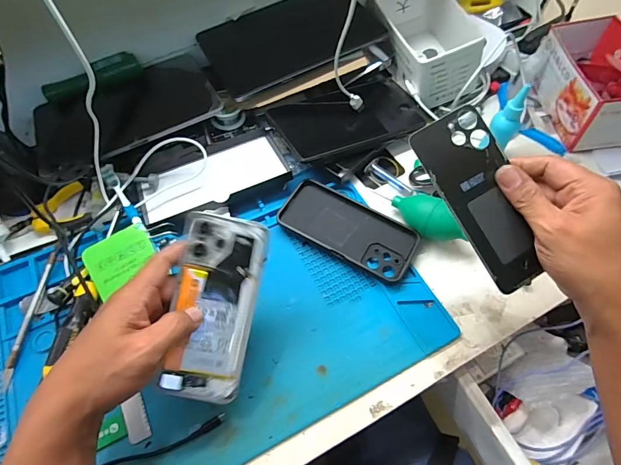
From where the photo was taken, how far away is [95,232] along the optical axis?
0.45m

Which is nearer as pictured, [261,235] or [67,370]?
[67,370]

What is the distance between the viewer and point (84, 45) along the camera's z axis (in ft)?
1.65

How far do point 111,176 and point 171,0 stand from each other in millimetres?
281

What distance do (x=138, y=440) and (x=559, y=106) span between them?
2.287ft

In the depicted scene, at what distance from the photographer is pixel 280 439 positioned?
359 millimetres

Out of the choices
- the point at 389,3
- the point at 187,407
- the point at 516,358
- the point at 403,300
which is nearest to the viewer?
the point at 187,407

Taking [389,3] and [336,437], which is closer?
[336,437]

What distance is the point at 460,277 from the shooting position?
445 mm

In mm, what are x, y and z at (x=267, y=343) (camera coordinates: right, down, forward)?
(-47, 123, 404)

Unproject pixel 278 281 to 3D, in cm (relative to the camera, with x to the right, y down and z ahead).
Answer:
(-3.9, 6.0, 44.4)

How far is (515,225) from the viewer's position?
322 mm

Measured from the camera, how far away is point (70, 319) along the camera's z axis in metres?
0.39

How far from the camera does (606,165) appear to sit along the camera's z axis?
523 millimetres

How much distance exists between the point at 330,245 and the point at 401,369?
0.16m

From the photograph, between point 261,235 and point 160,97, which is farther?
point 160,97

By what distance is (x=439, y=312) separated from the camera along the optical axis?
41.8cm

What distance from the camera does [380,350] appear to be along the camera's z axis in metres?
0.40

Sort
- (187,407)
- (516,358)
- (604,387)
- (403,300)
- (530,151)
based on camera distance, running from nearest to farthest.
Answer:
(604,387) → (187,407) → (403,300) → (516,358) → (530,151)

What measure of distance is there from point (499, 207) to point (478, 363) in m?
0.26

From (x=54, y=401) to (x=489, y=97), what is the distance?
688 millimetres

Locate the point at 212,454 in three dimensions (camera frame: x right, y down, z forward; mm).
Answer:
(-95, 216, 355)

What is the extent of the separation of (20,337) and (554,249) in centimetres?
53.0
